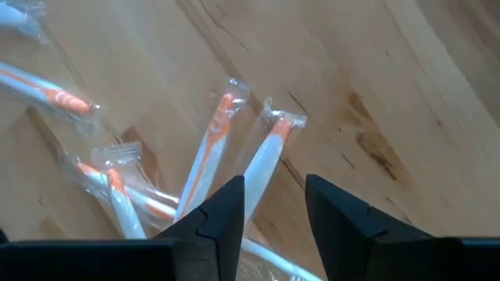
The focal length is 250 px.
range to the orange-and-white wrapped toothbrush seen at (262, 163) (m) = 0.137
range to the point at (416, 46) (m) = 0.120
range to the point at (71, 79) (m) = 0.163
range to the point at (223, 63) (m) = 0.141
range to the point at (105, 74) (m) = 0.158
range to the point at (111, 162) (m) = 0.165
